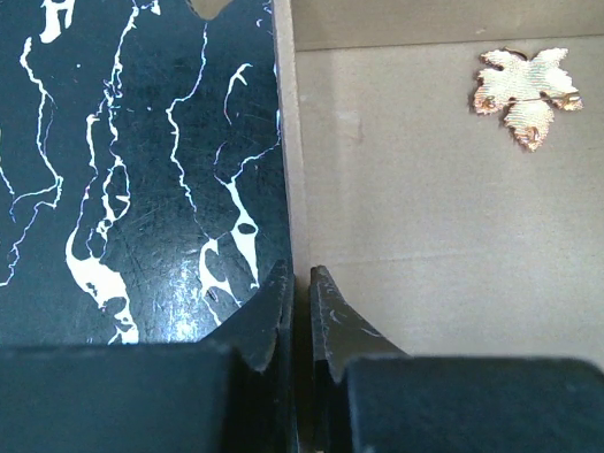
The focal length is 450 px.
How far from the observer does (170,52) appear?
192 mm

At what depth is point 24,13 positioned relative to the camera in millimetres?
192

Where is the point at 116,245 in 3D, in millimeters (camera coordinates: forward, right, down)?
(185, -76, 8)

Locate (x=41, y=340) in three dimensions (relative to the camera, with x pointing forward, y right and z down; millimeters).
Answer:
(182, -104, 46)

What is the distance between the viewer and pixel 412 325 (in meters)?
0.179

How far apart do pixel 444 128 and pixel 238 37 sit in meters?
0.096

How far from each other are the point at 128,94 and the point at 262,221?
0.079 meters

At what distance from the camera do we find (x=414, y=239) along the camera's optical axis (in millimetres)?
182

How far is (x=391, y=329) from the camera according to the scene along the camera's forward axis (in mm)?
179

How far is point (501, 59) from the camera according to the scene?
0.184m

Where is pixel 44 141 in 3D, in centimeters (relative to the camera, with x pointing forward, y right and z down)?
(18.8, -10.8, -3.5)

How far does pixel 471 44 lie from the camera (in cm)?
18.4

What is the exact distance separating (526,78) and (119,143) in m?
0.173

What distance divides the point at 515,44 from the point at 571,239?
8.5 centimetres

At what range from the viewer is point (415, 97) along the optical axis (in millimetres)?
184

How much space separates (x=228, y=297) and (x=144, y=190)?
56 mm

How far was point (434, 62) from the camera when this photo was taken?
18.4 cm

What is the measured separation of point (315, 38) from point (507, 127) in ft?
0.286
